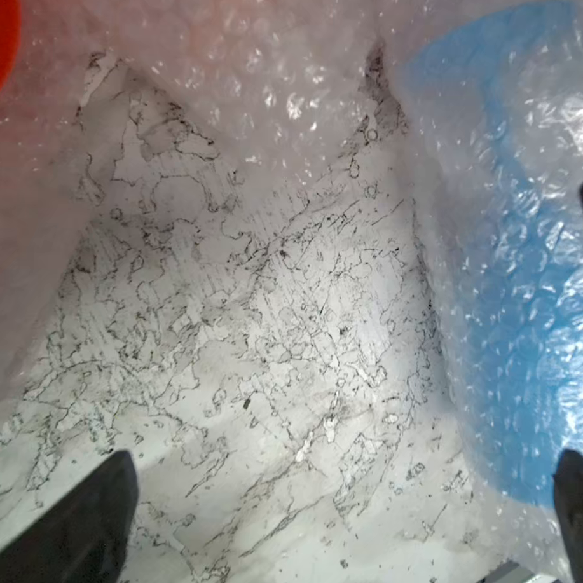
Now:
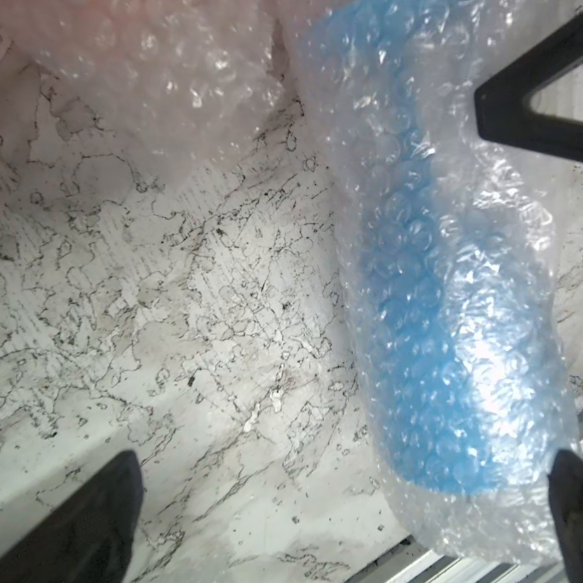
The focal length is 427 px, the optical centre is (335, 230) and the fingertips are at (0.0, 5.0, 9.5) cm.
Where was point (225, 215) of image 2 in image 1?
[289, 238]
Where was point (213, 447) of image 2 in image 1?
[264, 476]
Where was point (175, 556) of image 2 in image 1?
out of view
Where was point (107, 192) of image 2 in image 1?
[180, 211]
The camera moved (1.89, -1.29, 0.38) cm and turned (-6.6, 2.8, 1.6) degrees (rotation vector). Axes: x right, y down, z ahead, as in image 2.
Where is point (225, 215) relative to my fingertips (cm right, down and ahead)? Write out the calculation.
In image 1: (289, 238)
Lens distortion: small
Corrected for the turn = (289, 238) rotated by (6.6, -2.8, -1.6) degrees = (267, 190)
Parallax in x = 267 - 225 = 42 px
Pixels from centre = 267 - 335 = -68 px
Depth = (focal length * move right - pixels from centre * move ahead) / parallax = (427 * 1.89 - (-68) * 0.38) / 42 = (807.03 - (-25.84)) / 42 = 832.87 / 42 = 19.8 cm
Right of the camera = (x - centre x) * depth / focal length = (225 - 335) * 19.8 / 427 = -5.1 cm
Down from the camera = (y - centre y) * depth / focal length = (215 - 230) * 19.8 / 427 = -0.7 cm
Offset = (right, down, depth) - fingertips = (-5.1, -0.7, 19.8) - (0.0, 5.0, 9.5) = (-5.1, -5.7, 10.3) cm
Between the fingers? no
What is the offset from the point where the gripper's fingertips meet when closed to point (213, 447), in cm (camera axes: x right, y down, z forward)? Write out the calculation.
In image 1: (264, 476)
Lens distortion: small
Corrected for the turn = (264, 476) rotated by (6.6, -2.8, -1.6) degrees = (253, 418)
Parallax in x = 253 - 213 = 40 px
Pixels from centre = 253 - 335 = -82 px
Depth = (focal length * move right - pixels from centre * move ahead) / parallax = (427 * 1.89 - (-82) * 0.38) / 40 = (807.03 - (-31.16)) / 40 = 838.19 / 40 = 21.0 cm
Right of the camera ~ -6.0 cm
Down from the camera ~ 10.0 cm
Offset = (right, down, depth) - fingertips = (-6.0, 10.0, 21.0) - (0.0, 5.0, 9.5) = (-6.0, 5.0, 11.5) cm
Between the fingers? no
